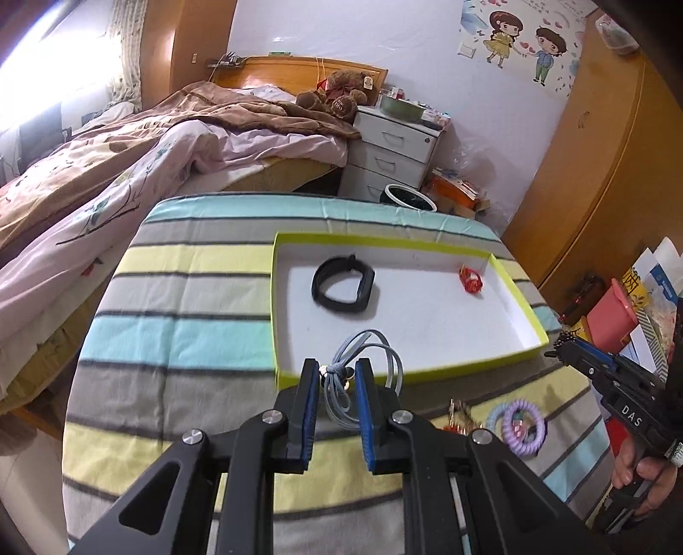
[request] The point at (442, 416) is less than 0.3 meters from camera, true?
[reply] yes
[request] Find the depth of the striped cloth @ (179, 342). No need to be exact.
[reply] 18 centimeters
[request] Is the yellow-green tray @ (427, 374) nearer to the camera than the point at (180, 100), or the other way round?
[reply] the yellow-green tray @ (427, 374)
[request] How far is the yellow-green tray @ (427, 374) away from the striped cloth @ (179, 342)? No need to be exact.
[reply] 19 centimeters
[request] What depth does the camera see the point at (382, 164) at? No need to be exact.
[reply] 112 centimeters
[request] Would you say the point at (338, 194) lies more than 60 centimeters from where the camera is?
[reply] yes
